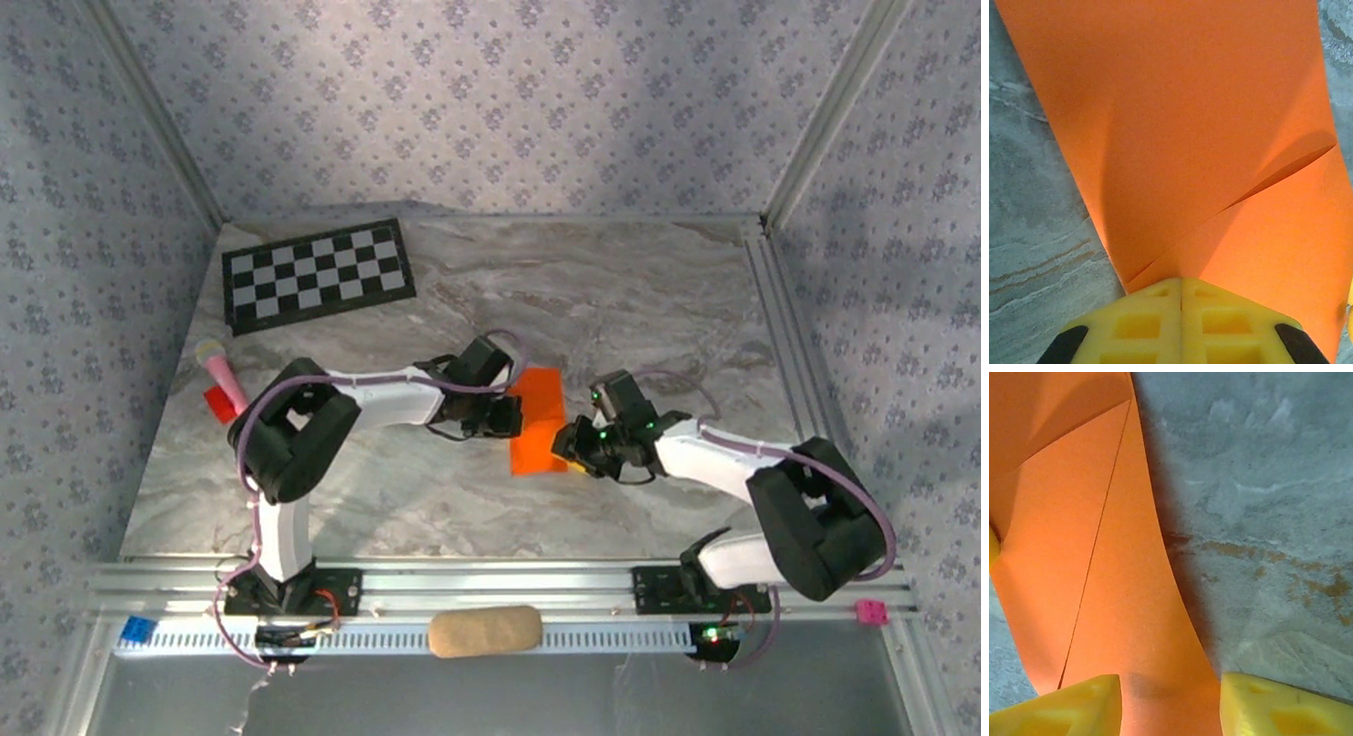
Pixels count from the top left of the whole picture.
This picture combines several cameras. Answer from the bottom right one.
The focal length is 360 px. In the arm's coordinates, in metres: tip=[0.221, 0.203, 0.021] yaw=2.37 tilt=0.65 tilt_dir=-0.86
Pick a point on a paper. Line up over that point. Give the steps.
Paper: pixel (1103, 573)
Spot straight below the gripper: (1185, 676)
Offset right in the picture ≈ -0.027 m
Offset up in the picture ≈ 0.024 m
Picture right, in the arm's axes = (cos(yaw), sin(yaw)) = (cos(2.37), sin(2.37)) = (-0.717, 0.697)
Picture up, in the arm's axes = (-sin(yaw), cos(yaw)) = (-0.697, -0.717)
Move = offset right × picture right + offset up × picture up = -0.027 × (-0.717, 0.697) + 0.024 × (-0.697, -0.717) = (0.003, -0.036) m
Goal = tip + move = (0.221, 0.203) + (0.003, -0.036) = (0.224, 0.167) m
Length of the move = √(0.003² + (-0.036)²) = 0.036 m
Already lined up (within 0.02 m)? 0.036 ≥ 0.02, so no
